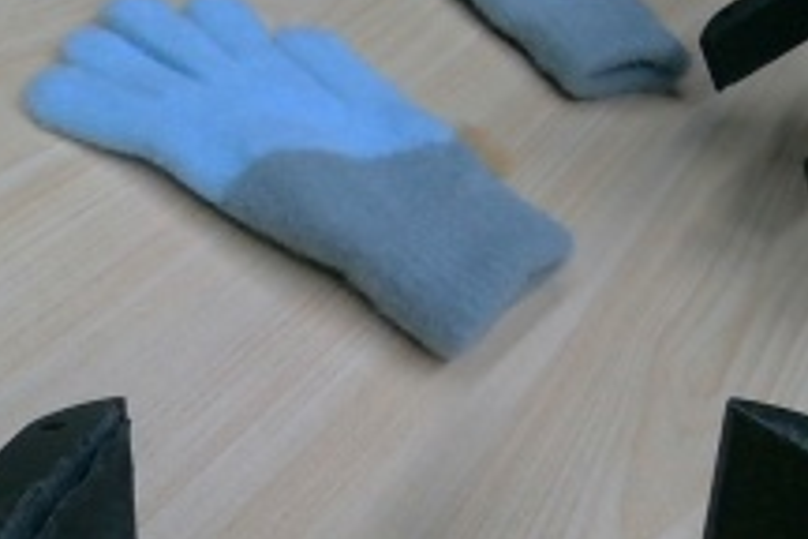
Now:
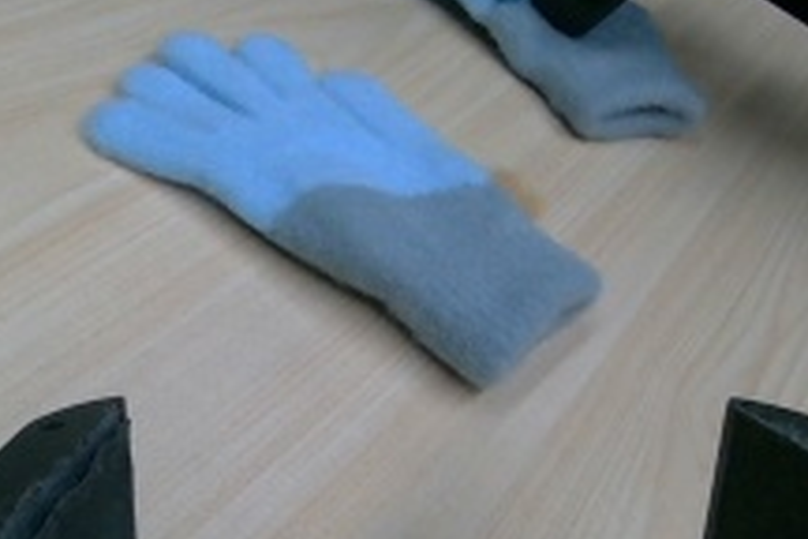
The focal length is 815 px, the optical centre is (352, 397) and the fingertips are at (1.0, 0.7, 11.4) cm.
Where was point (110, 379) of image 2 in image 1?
[55, 366]
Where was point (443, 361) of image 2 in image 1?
[406, 332]
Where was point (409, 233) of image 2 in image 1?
[368, 198]
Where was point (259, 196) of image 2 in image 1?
[210, 165]
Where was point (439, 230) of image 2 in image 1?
[400, 193]
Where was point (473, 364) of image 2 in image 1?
[437, 335]
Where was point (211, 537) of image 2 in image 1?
[164, 526]
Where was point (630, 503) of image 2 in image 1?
[604, 472]
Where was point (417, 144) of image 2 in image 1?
[377, 102]
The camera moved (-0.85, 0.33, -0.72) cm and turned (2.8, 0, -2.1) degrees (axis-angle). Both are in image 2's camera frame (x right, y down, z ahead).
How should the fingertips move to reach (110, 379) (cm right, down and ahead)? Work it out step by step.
Same point in image 1: (55, 366)
Lens distortion: small
Corrected for the turn = (55, 366) rotated by (-2.8, 0, 2.1) degrees = (56, 395)
Shift in x = 56 − 110 = -54 px
Pixels from centre = 56 − 352 = -296 px
Depth = (focal length × move right − pixels from centre × move ahead) ÷ shift = (815 × (-0.85) − (-296) × (-0.72)) ÷ (-54) = (-692.75 − 213.12) ÷ (-54) = -905.87 ÷ (-54) = 16.8 cm
Right of the camera = (x − centre x) × depth ÷ focal length = (110 − 352) × 16.8 ÷ 815 = -5.0 cm
Down from the camera = (y − centre y) × depth ÷ focal length = (379 − 397) × 16.8 ÷ 815 = -0.4 cm
Offset = (right, down, depth) − fingertips = (-5.0, -0.4, 16.8) − (1.0, 0.7, 11.4) = (-6.0, -1.1, 5.4) cm
Is that point where the fingertips would close? no
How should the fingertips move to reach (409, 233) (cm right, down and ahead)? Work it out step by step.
Same point in image 1: (368, 198)
Lens distortion: small
Corrected for the turn = (368, 198) rotated by (-2.8, 0, 2.1) degrees = (374, 240)
Shift in x = 374 − 409 = -35 px
Pixels from centre = 374 − 352 = 22 px
Depth = (focal length × move right − pixels from centre × move ahead) ÷ shift = (815 × (-0.85) − 22 × (-0.72)) ÷ (-35) = (-692.75 − (-15.84)) ÷ (-35) = -676.91 ÷ (-35) = 19.3 cm
Right of the camera = (x − centre x) × depth ÷ focal length = (409 − 352) × 19.3 ÷ 815 = 1.3 cm
Down from the camera = (y − centre y) × depth ÷ focal length = (233 − 397) × 19.3 ÷ 815 = -3.9 cm
Offset = (right, down, depth) − fingertips = (1.3, -3.9, 19.3) − (1.0, 0.7, 11.4) = (0.3, -4.6, 7.9) cm
Is that point where the fingertips would close? no
